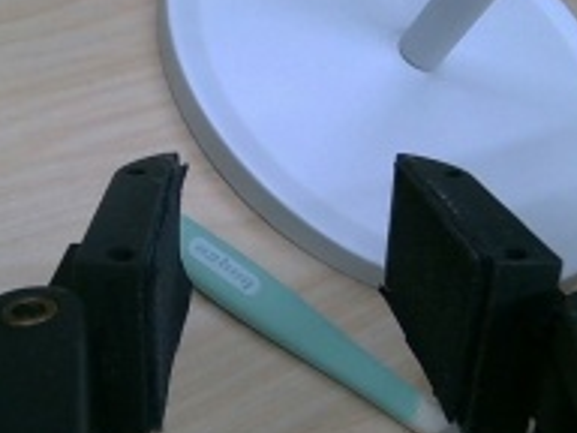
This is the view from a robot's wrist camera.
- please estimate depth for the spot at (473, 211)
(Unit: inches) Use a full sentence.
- From where the picture was taken, the spot at (473, 211) is about 3.6 in away.
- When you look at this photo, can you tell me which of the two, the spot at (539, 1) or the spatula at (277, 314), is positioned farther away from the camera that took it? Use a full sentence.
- Comparing the spot at (539, 1) with the spatula at (277, 314), the object at greater depth is the spot at (539, 1).
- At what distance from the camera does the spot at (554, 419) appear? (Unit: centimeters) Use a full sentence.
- The depth of the spot at (554, 419) is 7.9 cm.
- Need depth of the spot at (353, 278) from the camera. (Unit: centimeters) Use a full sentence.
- The estimated depth of the spot at (353, 278) from the camera is 21.8 cm.
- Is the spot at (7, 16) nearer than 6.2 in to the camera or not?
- No.
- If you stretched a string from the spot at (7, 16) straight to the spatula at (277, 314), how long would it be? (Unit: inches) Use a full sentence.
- The spot at (7, 16) and the spatula at (277, 314) sit about 5.4 in from each other.
